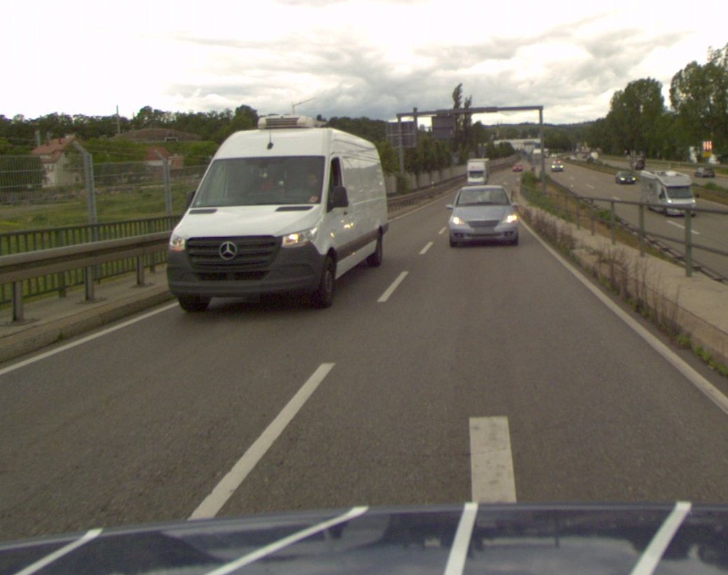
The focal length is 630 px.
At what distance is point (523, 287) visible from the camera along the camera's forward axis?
9.55 meters

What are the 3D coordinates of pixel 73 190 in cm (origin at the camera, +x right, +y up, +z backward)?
(-432, 157, -1046)

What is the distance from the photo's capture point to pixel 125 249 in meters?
10.0

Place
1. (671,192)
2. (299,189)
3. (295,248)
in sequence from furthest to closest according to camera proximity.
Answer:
(671,192), (299,189), (295,248)

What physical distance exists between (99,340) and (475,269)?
6419 mm

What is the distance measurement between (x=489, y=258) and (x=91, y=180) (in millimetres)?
7581

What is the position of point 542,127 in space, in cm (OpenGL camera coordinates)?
(1398, 1224, -4590)

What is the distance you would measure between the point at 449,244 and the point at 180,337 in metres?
10.7

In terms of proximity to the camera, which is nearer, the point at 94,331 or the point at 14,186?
the point at 94,331

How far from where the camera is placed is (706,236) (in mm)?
30135

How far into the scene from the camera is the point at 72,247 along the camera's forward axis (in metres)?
10.3

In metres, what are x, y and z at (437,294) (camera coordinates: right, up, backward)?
(1.22, -0.10, -9.80)

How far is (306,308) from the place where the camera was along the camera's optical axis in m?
8.39

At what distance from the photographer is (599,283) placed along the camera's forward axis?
8.47 metres

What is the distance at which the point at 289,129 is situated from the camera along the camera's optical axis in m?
9.83

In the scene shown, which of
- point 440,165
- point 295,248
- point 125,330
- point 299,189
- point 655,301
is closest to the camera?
point 655,301

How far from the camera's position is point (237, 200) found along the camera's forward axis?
10271mm

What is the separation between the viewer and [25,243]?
9.11 metres

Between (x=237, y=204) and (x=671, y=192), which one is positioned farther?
(x=671, y=192)

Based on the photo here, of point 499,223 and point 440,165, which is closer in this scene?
point 499,223

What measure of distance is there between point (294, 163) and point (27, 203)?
12.0 ft

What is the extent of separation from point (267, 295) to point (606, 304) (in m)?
4.30

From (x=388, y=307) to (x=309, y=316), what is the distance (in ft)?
3.64
